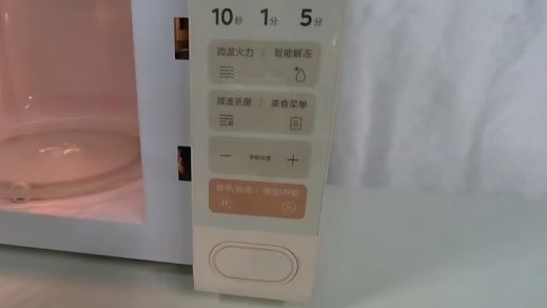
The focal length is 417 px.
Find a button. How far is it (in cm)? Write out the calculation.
Location: (257, 263)
Edges: (209, 258), (297, 266)
Apparent size = √((297 − 209)² + (266 − 258)²) = 88 px
True size ≈ 5.7 cm
Depth = focal length × true size ÷ apparent size = 417 × 5.7 ÷ 88 = 27.0 cm
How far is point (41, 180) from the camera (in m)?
0.366
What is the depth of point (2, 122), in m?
0.533
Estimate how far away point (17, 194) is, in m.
0.342
